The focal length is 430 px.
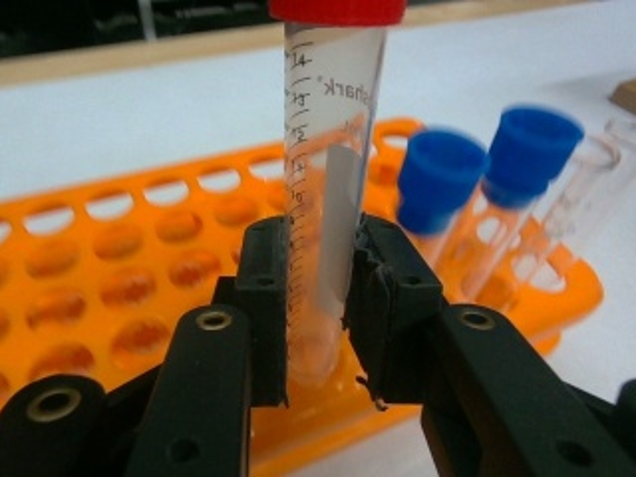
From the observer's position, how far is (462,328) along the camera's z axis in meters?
0.071

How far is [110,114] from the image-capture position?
292 millimetres

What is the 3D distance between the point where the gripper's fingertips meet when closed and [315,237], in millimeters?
33

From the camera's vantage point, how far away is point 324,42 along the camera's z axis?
2.38 inches

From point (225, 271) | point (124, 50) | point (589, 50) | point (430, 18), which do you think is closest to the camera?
point (225, 271)

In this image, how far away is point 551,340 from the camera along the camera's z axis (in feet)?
0.565

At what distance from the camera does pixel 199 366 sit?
0.194 ft

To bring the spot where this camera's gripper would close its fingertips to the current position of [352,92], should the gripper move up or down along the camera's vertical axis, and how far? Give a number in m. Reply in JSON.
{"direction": "up", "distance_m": 0.029}

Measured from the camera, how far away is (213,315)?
0.234 ft

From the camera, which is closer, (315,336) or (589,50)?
(315,336)

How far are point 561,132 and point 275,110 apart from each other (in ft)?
0.798

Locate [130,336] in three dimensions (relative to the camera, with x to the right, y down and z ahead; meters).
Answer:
(-0.060, 0.031, 0.132)

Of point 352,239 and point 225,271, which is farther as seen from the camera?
point 225,271

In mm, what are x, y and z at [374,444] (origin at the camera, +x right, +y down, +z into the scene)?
(20, 75, 159)

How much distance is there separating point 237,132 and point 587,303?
0.220 meters

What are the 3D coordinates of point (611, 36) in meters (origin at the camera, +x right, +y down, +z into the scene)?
(0.294, -0.204, 0.462)

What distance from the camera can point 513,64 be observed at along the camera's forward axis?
398mm

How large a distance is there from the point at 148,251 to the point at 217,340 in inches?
4.03

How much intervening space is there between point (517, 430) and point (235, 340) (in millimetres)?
39

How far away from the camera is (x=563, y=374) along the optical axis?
0.188m

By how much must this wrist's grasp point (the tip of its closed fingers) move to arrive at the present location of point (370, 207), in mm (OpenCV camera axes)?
(22, -20, 68)

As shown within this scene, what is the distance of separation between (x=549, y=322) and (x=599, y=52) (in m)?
0.395

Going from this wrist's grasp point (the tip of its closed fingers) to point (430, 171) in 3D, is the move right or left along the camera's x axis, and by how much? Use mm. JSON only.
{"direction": "right", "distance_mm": 22}

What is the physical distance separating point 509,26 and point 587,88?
0.130 metres

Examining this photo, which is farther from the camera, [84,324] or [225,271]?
[225,271]

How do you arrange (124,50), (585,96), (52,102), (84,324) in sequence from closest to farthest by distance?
(84,324) → (52,102) → (585,96) → (124,50)

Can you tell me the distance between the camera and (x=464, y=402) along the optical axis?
0.206 ft
